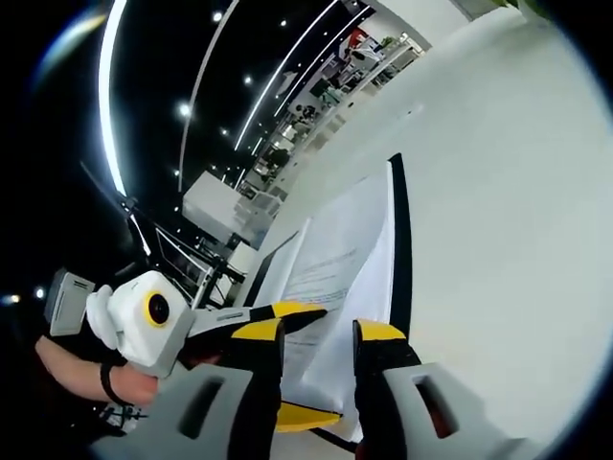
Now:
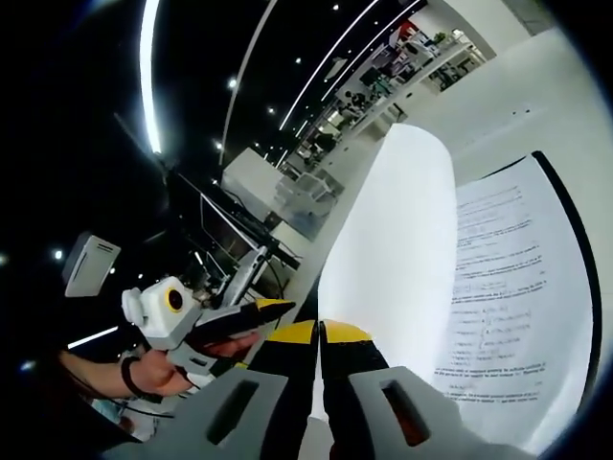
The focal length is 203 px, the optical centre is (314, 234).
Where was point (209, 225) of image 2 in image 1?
[168, 255]
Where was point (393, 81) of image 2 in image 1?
[338, 92]
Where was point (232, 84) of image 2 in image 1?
[185, 112]
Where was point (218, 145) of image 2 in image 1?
[176, 172]
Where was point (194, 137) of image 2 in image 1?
[153, 166]
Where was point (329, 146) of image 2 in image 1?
[283, 161]
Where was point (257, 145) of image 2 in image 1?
[213, 167]
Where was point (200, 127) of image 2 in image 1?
[158, 156]
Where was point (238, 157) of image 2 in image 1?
[195, 182]
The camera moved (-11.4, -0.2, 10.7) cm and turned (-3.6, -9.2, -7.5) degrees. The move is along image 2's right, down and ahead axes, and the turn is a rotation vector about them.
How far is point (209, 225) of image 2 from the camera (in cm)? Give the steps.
Match in image 1: (168, 255)
Lens distortion: too large to triangulate
Depth ≈ 67.9 cm
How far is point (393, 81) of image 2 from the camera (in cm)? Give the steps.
Match in image 1: (338, 92)
Lens distortion: too large to triangulate
Depth ≈ 222.3 cm
